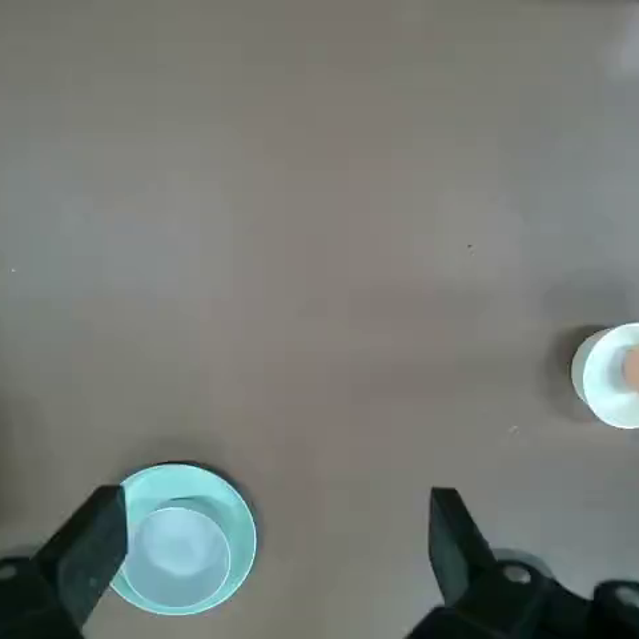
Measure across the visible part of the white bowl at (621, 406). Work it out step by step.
Physical size ≈ 11.8 cm
Edge pixels: (629, 324), (629, 427)
Size in the image = 427 - 324 = 103 px
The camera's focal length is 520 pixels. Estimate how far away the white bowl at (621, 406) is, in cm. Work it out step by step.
Distance = focal length × physical size / size in the image = 520 × 11.8 / 103 = 59.6 cm
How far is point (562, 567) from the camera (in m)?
0.64
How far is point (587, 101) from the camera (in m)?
0.58
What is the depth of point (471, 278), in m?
0.59
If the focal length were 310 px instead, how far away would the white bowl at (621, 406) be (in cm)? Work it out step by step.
Distance = focal length × physical size / size in the image = 310 × 11.8 / 103 = 35.5 cm
